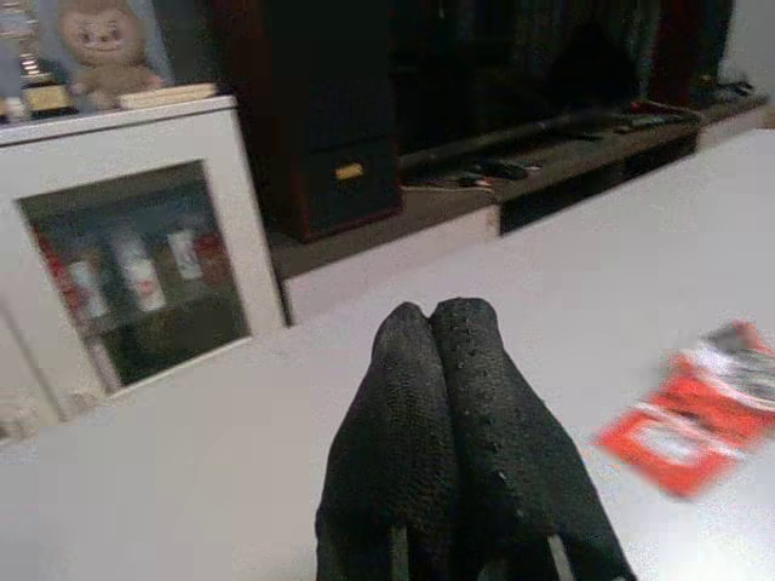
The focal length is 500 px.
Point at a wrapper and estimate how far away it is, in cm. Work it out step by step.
Position in the image: (696, 413)
Edges: (666, 376), (745, 456)
Span in pixels = √((745 - 666)² + (456 - 376)²) = 112 px
Real span ≈ 6.1 cm
Distance from the camera = focal length · real span / span in pixels = 500 · 6.1 / 112 = 27.2 cm
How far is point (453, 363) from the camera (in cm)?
7.5
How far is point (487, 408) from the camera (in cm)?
6.5
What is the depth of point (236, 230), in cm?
78.3
